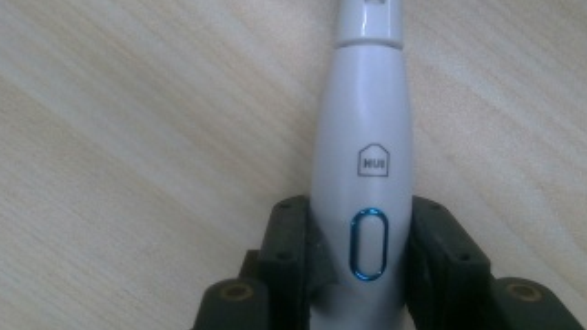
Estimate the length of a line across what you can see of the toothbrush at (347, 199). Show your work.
True span ≈ 2.2 cm
Edges: (310, 199), (410, 201)
Span in pixels = √((410 − 310)² + (201 − 199)²) = 100 px
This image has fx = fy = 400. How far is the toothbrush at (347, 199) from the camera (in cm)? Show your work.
Depth = focal length × true span ÷ span in pixels = 400 × 2.2 ÷ 100 = 8.8 cm
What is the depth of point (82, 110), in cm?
11.1
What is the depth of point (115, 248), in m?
0.118
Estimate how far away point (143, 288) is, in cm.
12.0
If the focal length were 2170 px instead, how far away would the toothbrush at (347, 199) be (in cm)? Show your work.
Depth = focal length × true span ÷ span in pixels = 2170 × 2.2 ÷ 100 = 47.7 cm
